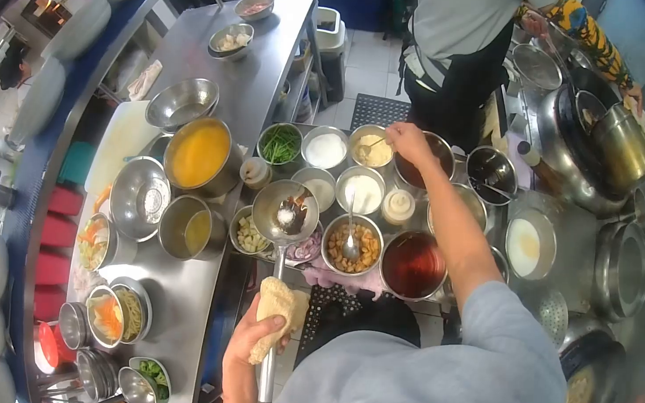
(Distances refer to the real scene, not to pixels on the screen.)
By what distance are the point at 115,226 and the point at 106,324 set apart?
28.3cm

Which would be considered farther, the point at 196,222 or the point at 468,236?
the point at 196,222

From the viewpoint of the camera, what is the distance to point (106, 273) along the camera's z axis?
679 millimetres

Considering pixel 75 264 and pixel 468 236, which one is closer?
pixel 468 236

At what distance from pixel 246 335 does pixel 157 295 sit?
0.424 metres

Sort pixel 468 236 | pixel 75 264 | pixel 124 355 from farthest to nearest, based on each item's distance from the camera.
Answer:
1. pixel 75 264
2. pixel 124 355
3. pixel 468 236

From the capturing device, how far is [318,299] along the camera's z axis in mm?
1326

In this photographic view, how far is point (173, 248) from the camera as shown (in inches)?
23.74

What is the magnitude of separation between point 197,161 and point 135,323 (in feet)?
1.562

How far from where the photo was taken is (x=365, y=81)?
5.470 feet

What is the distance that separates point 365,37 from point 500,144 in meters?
1.448

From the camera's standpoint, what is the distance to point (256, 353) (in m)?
0.365

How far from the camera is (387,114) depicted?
5.100ft

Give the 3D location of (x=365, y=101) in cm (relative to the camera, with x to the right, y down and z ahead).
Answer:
(27.5, -62.7, 160.9)

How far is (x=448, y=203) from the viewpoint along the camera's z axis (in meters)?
0.427

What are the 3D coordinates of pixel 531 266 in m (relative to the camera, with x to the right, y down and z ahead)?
(0.568, 0.154, 0.548)

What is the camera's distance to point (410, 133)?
52.6cm

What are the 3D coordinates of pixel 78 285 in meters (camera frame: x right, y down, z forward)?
(-0.861, 0.279, 0.630)

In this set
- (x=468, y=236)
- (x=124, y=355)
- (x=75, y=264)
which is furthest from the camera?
(x=75, y=264)

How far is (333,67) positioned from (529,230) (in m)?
1.183

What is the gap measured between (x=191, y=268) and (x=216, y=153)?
12.01 inches

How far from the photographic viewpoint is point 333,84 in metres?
1.440

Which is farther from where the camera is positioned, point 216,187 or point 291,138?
point 291,138
